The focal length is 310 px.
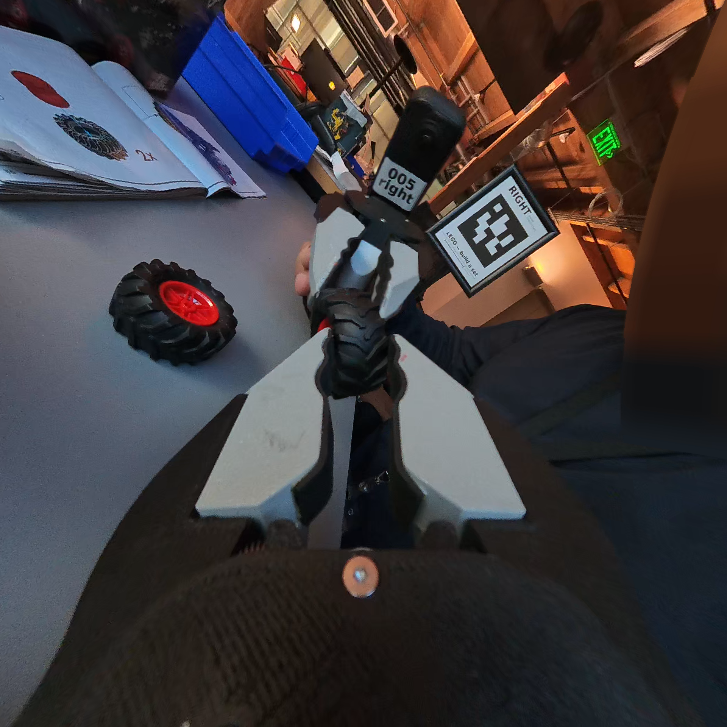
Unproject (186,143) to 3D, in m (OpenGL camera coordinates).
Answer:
(-0.174, 0.217, -0.301)

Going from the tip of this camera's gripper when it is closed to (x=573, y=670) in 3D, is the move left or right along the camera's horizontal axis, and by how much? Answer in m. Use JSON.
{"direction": "right", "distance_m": 0.028}

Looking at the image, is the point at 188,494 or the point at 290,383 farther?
the point at 290,383

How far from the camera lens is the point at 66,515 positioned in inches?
3.81

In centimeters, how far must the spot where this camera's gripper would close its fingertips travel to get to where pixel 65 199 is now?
18.1

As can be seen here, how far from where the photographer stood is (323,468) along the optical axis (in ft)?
0.24

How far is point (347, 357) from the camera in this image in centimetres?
13.1

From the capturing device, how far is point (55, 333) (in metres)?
0.13

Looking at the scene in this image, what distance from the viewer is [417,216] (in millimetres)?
1633

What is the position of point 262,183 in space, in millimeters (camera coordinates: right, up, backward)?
(-165, 293, -497)

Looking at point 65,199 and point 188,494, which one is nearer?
point 188,494

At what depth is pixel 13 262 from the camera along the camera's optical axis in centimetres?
12.8

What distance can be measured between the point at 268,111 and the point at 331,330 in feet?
1.84

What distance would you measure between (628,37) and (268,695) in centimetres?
464.5

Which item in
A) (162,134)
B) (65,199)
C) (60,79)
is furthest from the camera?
(162,134)

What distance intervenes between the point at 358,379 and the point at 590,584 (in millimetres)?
99

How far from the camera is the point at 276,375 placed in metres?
0.10

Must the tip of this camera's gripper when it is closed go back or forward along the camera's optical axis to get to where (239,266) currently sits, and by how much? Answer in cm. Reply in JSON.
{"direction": "forward", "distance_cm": 12.6}

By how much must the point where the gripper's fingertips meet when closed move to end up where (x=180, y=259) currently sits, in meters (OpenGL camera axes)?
(-0.130, 0.059, -0.066)

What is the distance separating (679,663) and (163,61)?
2.089ft

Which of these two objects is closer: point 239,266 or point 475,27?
point 239,266

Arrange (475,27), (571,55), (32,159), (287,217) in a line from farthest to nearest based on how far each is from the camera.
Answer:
(475,27), (571,55), (287,217), (32,159)

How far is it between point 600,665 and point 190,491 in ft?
0.25

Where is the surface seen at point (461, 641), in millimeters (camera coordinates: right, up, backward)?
(14, -39, -43)

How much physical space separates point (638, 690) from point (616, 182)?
494.1cm

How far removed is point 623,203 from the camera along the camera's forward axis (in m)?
3.57

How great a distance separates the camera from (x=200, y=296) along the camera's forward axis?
0.17 m
